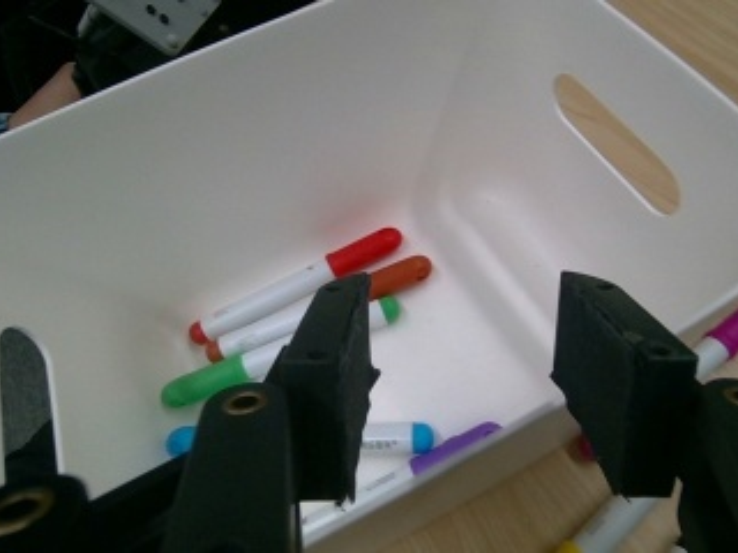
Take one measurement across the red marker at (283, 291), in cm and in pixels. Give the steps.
Actual span ≈ 13.3 cm
Opposite edges: (191, 338), (399, 233)
Span in pixels = sqrt((399 - 191)^2 + (338 - 233)^2) = 233 px
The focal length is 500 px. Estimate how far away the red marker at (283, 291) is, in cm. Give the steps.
Distance from the camera = focal length * actual span / span in pixels = 500 * 13.3 / 233 = 28.5 cm
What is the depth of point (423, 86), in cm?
25.4
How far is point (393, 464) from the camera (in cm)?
24.7
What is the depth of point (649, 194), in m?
0.314
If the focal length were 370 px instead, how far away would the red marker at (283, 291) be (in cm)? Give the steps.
Distance from the camera = focal length * actual span / span in pixels = 370 * 13.3 / 233 = 21.1 cm
